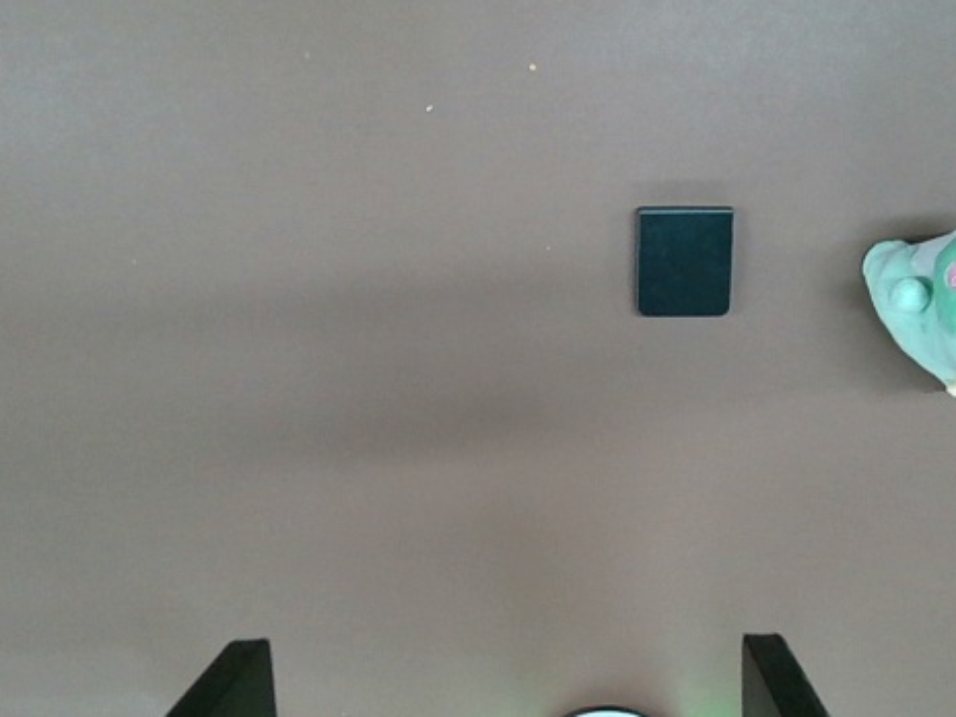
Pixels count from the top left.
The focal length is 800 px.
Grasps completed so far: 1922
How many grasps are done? 1922 grasps
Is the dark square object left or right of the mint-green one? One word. Left
Tell me the width of the item at x=685, y=262 in the real world. 0.073 metres
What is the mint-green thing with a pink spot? It looks like a small toy or figurine, only partly in view.
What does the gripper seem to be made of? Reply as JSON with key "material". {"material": "plastic"}
